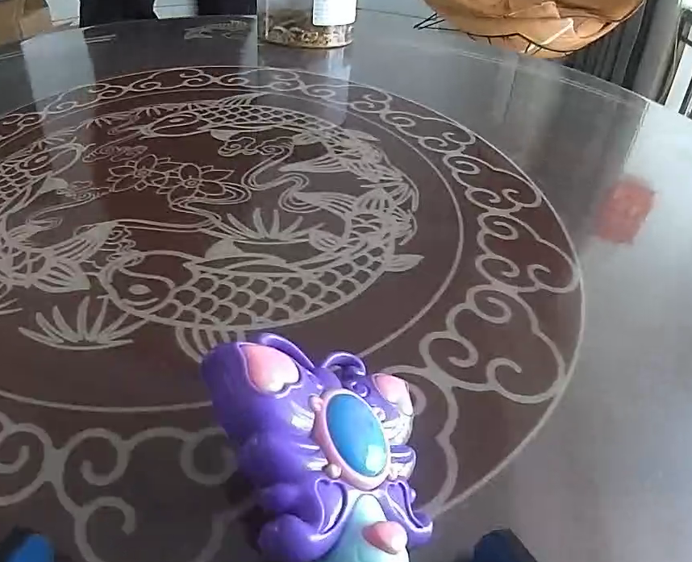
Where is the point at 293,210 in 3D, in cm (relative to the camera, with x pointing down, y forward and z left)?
(-3.0, 21.0, 2.2)

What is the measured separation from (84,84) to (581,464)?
39.0 centimetres

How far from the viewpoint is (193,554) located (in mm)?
103

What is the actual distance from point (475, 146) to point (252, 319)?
0.629ft

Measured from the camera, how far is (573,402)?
156mm

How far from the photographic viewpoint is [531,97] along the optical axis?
1.270 feet

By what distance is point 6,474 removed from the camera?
108 mm

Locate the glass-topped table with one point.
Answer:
(655, 339)

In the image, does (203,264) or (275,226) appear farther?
(275,226)

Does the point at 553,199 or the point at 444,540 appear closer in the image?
the point at 444,540

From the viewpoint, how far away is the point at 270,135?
26.2cm

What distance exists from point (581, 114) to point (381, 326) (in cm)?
33.9

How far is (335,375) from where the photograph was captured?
117mm

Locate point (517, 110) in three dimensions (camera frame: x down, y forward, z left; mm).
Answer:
(-136, 354, -134)

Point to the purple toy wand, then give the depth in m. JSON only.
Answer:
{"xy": [344, 509], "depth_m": 0.096}

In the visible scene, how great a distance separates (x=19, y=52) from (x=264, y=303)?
1.621 ft

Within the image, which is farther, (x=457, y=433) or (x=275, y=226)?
(x=275, y=226)

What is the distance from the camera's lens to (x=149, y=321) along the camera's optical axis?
156 millimetres

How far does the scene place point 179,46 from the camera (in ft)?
1.290
